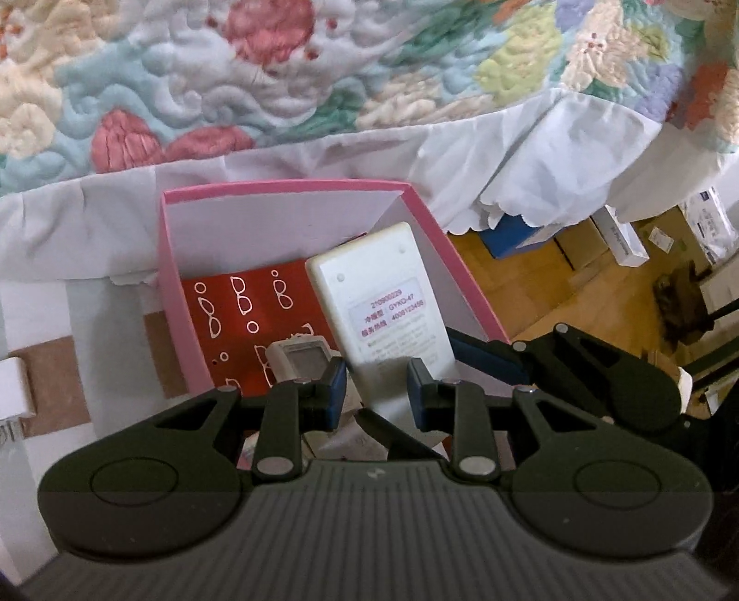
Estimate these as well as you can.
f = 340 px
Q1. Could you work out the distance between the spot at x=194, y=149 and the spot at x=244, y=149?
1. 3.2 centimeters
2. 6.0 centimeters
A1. 1. 3.2 centimeters

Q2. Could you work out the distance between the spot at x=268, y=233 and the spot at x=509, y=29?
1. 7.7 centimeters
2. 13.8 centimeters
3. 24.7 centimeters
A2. 3. 24.7 centimeters

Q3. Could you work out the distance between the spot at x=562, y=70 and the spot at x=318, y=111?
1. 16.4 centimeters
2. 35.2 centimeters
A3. 2. 35.2 centimeters

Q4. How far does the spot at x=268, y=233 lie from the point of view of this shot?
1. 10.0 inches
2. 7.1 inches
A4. 1. 10.0 inches

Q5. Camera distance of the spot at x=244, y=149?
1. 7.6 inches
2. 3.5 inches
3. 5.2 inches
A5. 1. 7.6 inches

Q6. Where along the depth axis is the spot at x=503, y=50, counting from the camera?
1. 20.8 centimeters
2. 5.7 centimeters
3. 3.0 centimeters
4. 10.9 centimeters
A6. 1. 20.8 centimeters

